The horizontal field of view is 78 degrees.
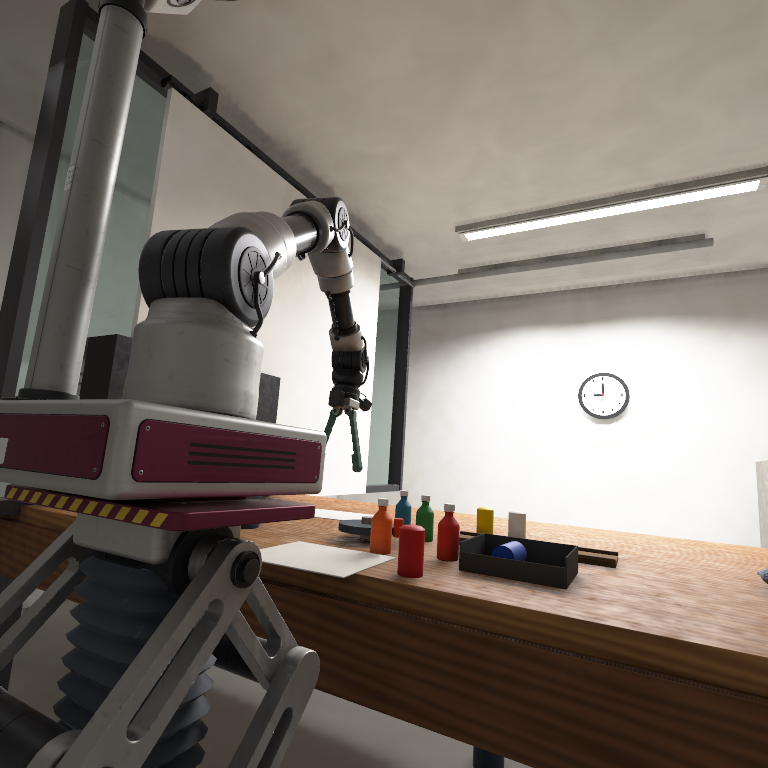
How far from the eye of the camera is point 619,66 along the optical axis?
2.032 metres

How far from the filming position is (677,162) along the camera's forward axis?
2.627 metres

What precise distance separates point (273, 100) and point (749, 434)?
4110mm

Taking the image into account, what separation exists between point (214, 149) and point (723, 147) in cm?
260.6

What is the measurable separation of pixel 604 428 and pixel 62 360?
4368 millimetres

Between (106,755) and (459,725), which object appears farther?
(459,725)

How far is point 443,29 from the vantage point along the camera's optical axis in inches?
75.22

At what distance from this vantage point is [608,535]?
5.728 feet

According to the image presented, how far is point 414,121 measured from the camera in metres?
2.438

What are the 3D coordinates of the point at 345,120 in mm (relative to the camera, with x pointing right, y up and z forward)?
(-201, 1378, 2463)

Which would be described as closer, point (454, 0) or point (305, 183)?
point (454, 0)

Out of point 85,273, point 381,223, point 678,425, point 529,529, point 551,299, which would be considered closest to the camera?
point 85,273

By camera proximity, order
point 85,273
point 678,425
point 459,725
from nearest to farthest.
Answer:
1. point 85,273
2. point 459,725
3. point 678,425

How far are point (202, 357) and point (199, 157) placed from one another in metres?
2.018

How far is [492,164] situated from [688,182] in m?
1.168

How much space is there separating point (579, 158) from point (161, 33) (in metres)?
2.157

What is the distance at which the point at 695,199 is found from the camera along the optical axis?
9.358 feet

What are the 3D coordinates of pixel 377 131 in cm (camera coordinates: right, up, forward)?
(-3.5, 135.7, 253.0)

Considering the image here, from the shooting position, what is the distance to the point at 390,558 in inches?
42.57

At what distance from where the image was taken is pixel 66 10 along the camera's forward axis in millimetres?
1775

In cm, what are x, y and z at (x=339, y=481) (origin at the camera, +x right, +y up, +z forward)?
(-28.8, -63.2, 305.1)

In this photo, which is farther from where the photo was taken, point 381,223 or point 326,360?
point 381,223

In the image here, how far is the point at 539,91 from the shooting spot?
7.196 ft
